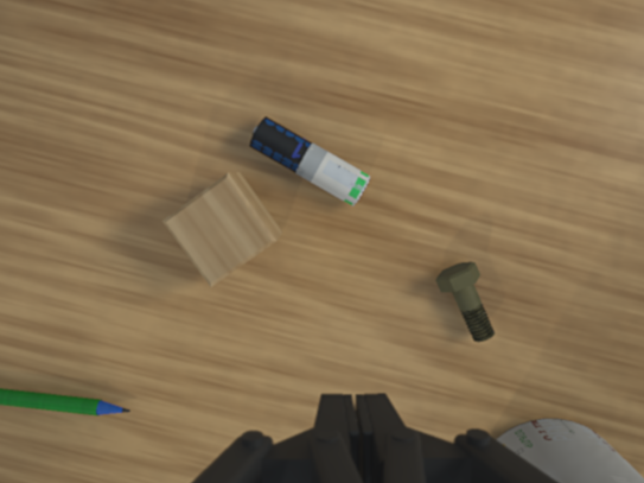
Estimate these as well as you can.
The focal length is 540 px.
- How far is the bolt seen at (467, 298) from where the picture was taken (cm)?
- 22.5cm
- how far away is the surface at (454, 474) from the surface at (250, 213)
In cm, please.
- 12.3cm
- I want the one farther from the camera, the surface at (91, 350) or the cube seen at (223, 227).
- the surface at (91, 350)
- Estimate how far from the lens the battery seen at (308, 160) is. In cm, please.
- 21.7cm
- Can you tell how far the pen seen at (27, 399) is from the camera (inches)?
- 9.4in
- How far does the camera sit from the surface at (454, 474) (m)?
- 0.107m
